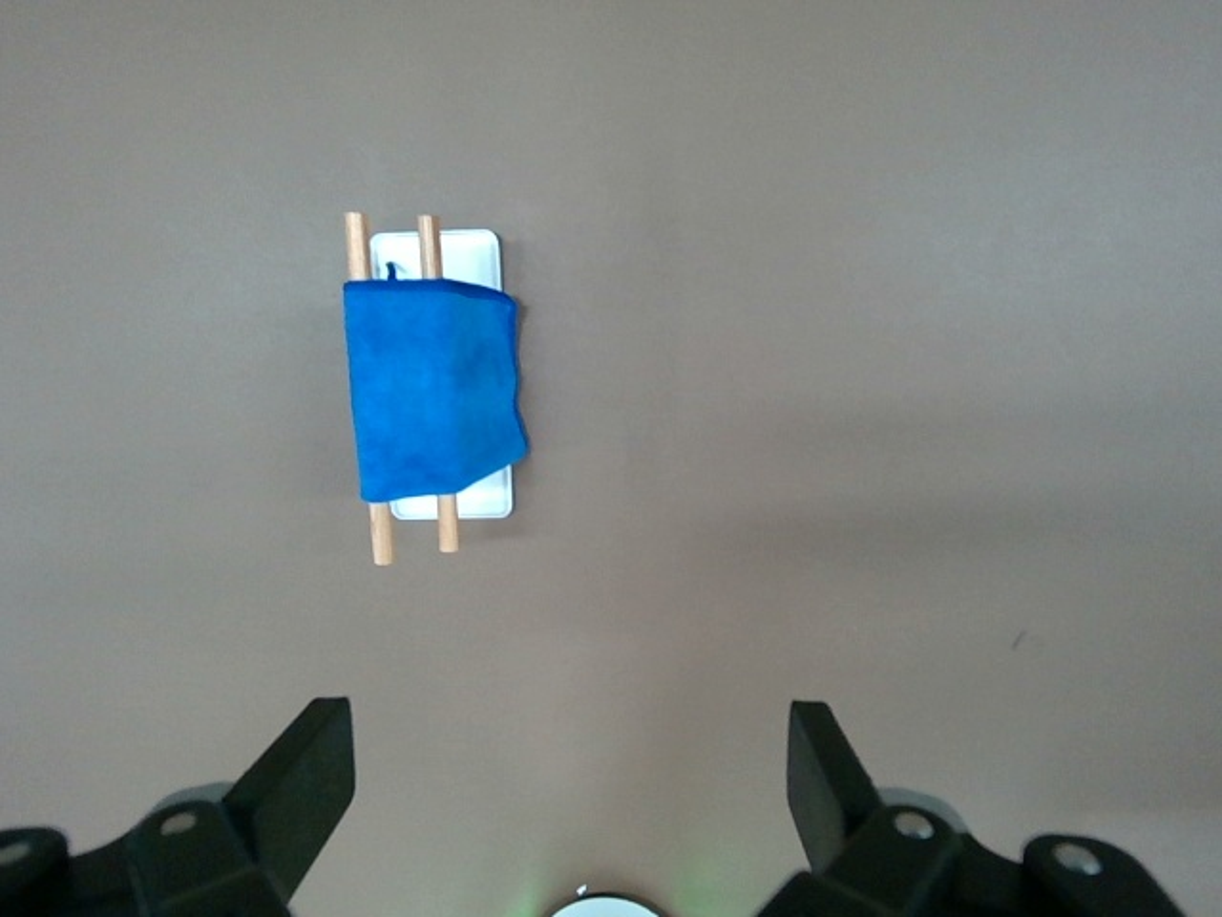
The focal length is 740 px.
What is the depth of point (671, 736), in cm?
67.9
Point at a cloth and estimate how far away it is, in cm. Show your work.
Pixel: (430, 342)
Endpoints: (427, 279), (445, 494)
Span in the image = √((445 − 427)² + (494 − 279)²) = 216 px
Physical span ≈ 15.1 cm
Distance from the camera = focal length × physical span / span in the image = 740 × 15.1 / 216 = 51.7 cm
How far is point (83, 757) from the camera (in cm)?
70.2
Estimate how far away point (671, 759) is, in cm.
68.4
